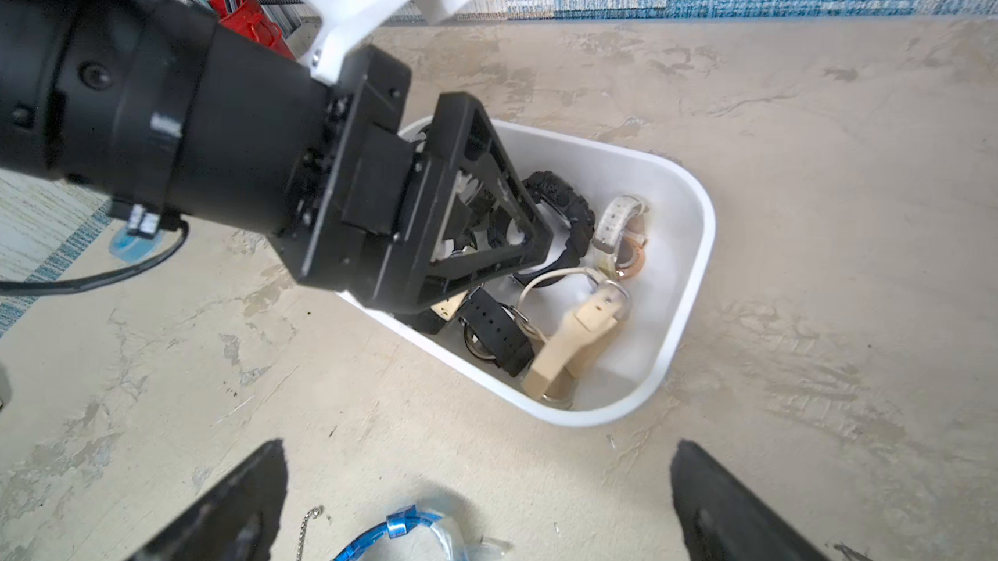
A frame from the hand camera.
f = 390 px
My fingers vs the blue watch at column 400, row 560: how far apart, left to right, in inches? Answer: left by 1.9 in
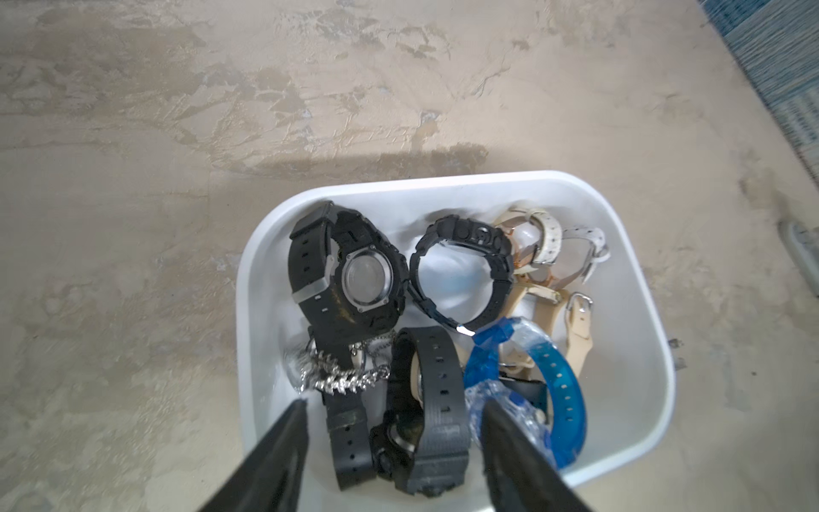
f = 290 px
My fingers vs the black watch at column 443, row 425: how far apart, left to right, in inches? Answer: right by 0.9 in
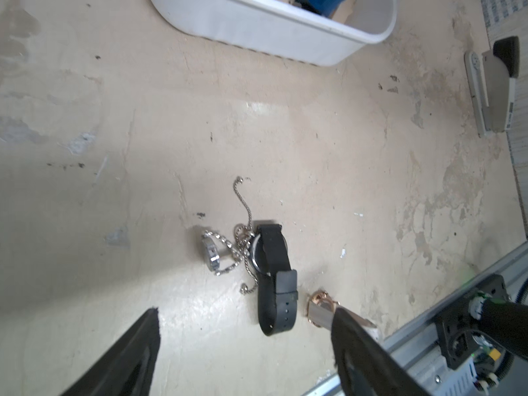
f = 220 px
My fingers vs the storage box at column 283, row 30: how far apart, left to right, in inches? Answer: right by 1.2 in
